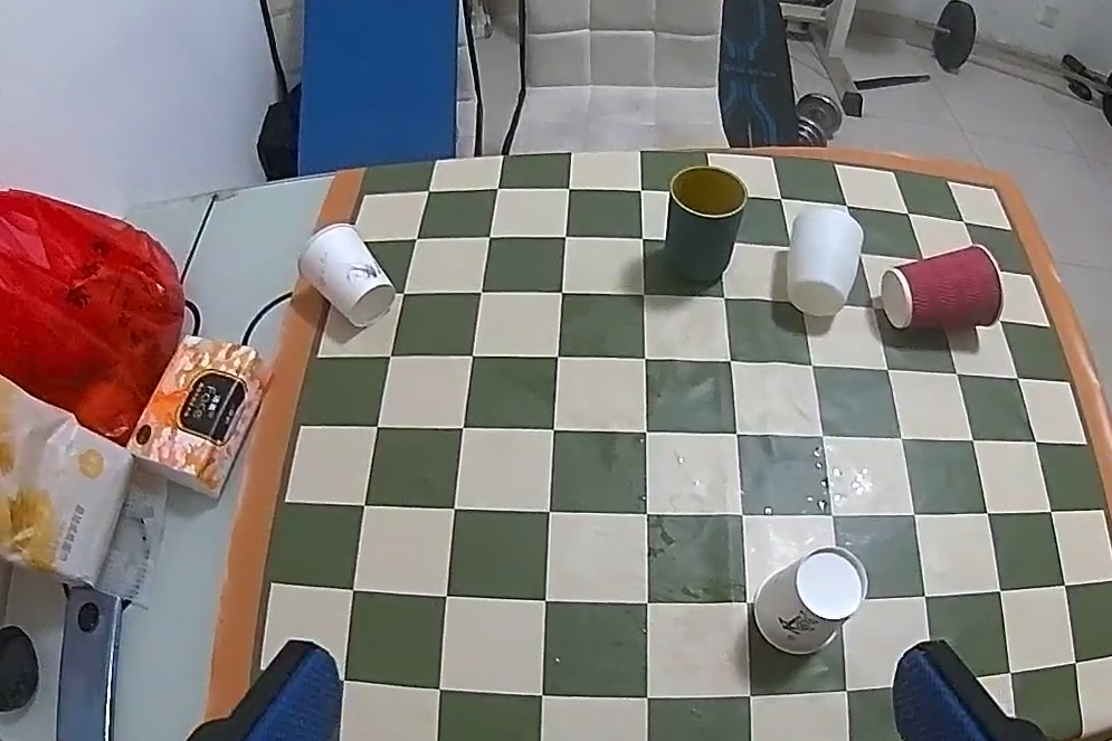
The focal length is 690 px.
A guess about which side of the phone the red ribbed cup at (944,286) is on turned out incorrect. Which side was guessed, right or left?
left
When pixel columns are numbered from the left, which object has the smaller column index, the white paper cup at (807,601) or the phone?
the phone
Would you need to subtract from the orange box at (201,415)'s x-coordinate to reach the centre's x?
no
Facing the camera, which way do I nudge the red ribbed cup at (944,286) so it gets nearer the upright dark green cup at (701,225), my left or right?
right
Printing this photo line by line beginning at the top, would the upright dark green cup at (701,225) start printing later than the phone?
no
